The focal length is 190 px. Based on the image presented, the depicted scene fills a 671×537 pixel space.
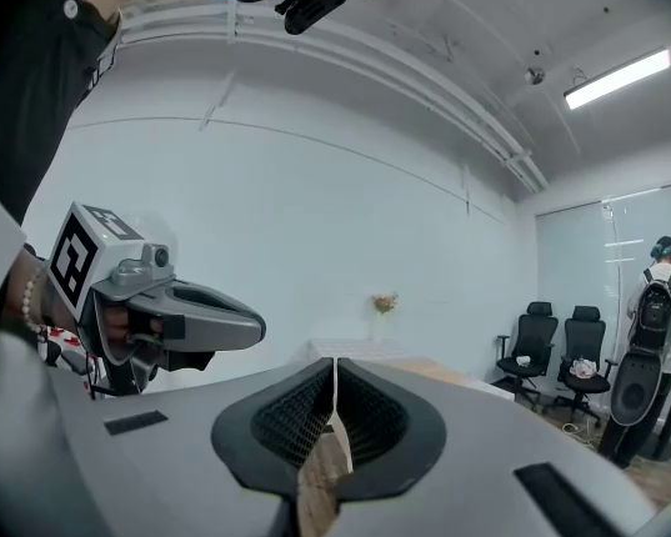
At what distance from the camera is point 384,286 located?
52.68 inches

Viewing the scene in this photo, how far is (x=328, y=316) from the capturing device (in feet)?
3.993

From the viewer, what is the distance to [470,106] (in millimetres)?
1062

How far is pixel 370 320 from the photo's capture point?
1297 millimetres

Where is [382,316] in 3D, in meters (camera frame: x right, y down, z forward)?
(0.323, 0.331, 1.247)

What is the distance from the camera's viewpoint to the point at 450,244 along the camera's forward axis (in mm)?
1550

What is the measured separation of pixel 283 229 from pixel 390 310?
94.5 centimetres

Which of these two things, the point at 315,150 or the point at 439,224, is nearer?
the point at 315,150

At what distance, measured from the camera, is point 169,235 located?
3.123 ft

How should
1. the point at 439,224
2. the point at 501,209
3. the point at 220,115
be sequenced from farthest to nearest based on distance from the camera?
1. the point at 501,209
2. the point at 439,224
3. the point at 220,115

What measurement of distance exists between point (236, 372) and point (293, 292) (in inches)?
24.98

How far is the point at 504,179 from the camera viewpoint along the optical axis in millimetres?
1989

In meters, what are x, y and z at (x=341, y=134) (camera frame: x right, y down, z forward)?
(0.043, -1.058, 1.290)

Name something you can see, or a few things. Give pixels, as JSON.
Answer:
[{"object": "backpack", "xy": [659, 307]}]

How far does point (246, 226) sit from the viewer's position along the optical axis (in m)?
1.092

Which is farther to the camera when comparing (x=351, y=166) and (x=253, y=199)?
(x=351, y=166)

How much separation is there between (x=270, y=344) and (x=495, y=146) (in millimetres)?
2696

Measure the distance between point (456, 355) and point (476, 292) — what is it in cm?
66.4
